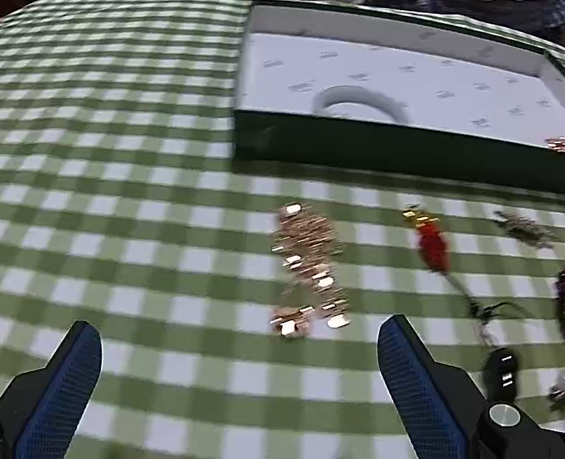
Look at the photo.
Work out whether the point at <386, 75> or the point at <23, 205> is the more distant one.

the point at <386, 75>

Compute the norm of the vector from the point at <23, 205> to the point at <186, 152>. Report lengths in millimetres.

103 mm

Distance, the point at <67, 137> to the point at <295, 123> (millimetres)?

149 mm

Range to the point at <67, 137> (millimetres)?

263 mm

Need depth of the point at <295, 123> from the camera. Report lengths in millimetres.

243 mm

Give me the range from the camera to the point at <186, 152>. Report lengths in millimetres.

264 mm

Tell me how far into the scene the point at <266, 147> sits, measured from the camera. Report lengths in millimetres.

257 mm

